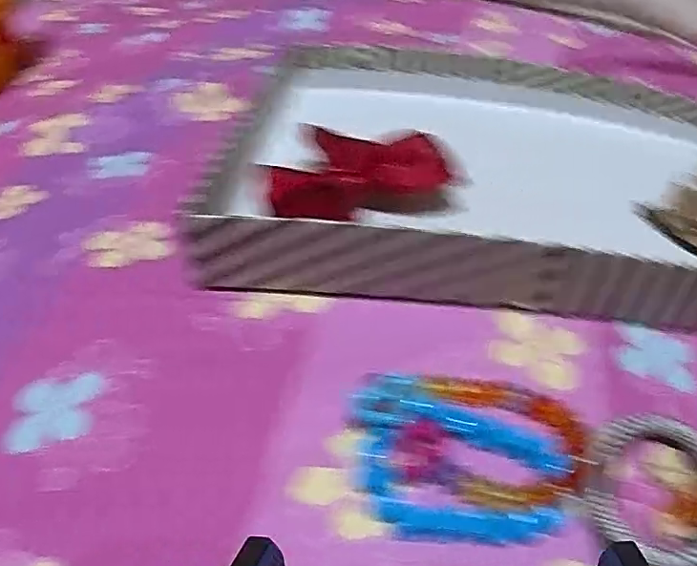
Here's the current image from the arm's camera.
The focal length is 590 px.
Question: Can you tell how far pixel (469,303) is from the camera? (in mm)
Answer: 238 millimeters

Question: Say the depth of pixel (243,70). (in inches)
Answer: 18.0 inches

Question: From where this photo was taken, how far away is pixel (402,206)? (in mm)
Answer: 293 millimeters

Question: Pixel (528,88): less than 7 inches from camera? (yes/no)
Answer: no

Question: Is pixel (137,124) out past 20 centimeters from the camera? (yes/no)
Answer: yes

